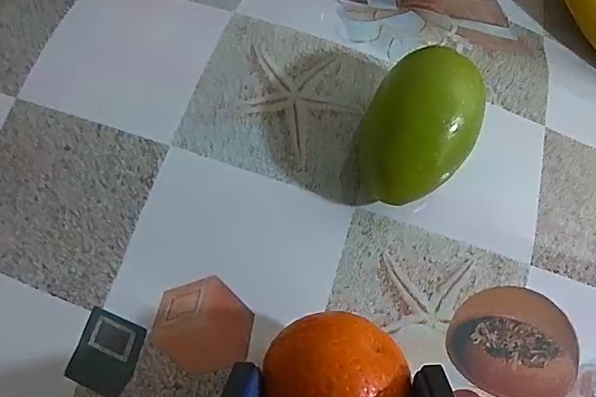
larger camera distance the orange near <334, 375> or the green fruit near <421, 122>	The green fruit
the green fruit near <421, 122> width, estimated	1.4 in
3D distance between the green fruit near <421, 122> and the orange near <334, 375>	3.2 in
